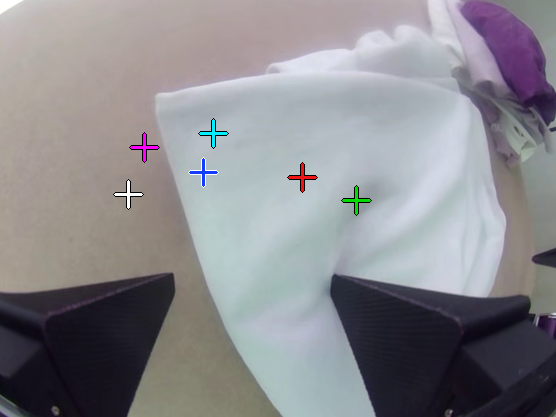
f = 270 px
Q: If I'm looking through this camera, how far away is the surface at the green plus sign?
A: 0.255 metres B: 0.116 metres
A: B
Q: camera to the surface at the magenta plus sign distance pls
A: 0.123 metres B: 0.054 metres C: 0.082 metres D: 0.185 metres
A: A
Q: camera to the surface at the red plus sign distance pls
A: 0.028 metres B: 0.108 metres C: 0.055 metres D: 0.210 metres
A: B
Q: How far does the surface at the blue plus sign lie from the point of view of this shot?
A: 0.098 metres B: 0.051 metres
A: A
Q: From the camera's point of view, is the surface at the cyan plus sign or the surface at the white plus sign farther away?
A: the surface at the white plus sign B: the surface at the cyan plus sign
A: A
